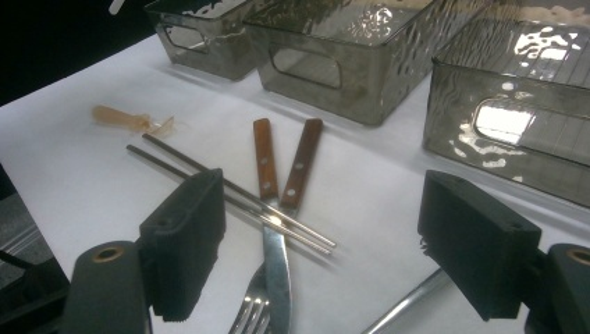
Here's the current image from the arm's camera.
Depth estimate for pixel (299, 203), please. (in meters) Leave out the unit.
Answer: 0.220
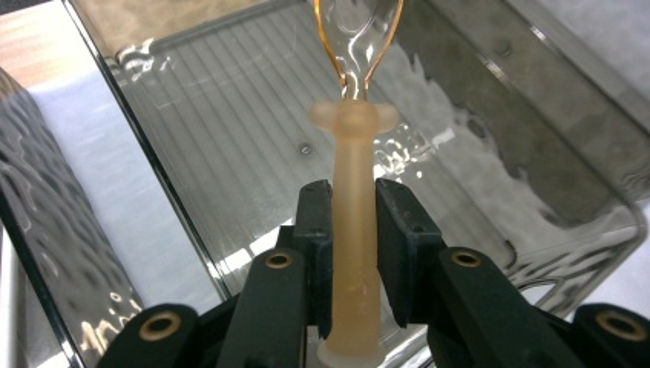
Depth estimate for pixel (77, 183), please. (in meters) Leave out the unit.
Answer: 0.183
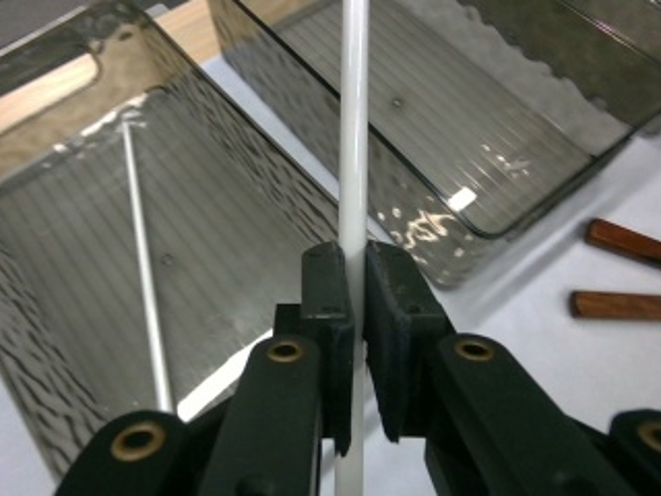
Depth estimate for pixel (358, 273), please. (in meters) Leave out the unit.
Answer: 0.093
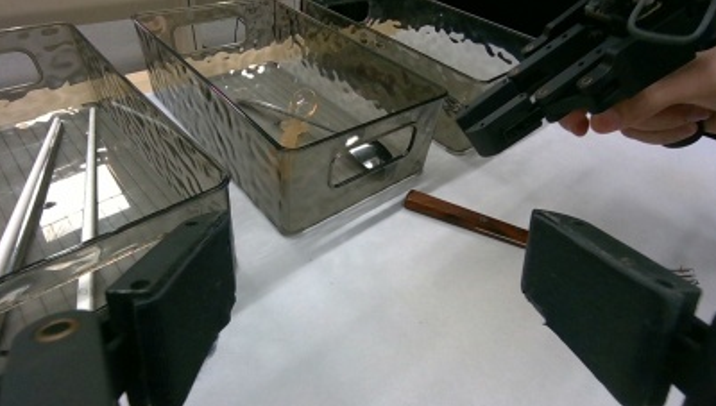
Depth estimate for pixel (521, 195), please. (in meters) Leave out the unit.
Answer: 0.345
